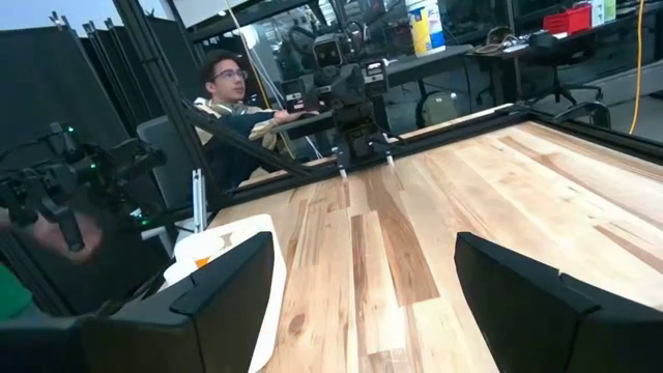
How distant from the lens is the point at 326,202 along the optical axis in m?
0.642

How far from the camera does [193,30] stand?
3465 mm

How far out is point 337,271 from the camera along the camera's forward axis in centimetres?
42.7

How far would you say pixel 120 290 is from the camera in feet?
6.945

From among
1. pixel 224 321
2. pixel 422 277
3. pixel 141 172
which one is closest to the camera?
pixel 224 321

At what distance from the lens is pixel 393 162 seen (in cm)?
73.6

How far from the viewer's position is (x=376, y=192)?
61.9 cm

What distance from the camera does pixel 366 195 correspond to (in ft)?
2.024

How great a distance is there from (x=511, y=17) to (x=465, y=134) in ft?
9.900

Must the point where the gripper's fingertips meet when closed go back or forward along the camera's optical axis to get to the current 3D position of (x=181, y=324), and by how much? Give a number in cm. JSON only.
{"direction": "back", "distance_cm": 5.4}

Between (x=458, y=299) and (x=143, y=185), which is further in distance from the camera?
(x=143, y=185)

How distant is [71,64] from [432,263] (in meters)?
2.647

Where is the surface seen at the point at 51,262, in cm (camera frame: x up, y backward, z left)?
(-40.6, -180.0, 155.0)

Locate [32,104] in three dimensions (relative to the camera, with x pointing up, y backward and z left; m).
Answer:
(0.469, -1.854, 1.700)

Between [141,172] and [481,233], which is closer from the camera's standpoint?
[481,233]

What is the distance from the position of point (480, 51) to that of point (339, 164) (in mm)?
2373

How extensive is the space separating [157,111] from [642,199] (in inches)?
115.93

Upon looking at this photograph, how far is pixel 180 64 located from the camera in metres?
2.902

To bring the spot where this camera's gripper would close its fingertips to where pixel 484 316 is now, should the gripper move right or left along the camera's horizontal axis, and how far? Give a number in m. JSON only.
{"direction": "right", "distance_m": 0.029}

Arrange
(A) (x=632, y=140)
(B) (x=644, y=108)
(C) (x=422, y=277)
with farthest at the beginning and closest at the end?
(B) (x=644, y=108), (A) (x=632, y=140), (C) (x=422, y=277)

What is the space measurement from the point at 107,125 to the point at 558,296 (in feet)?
8.991

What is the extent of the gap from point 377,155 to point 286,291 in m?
0.416

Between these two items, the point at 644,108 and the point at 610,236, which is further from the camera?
the point at 644,108

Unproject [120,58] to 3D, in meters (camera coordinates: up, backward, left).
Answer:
(0.960, -2.460, 1.601)

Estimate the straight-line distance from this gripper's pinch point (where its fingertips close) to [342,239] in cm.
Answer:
39.2

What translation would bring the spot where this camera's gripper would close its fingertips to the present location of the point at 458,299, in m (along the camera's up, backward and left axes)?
(-0.090, -0.214, -0.108)

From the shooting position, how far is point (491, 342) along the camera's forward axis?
0.087m
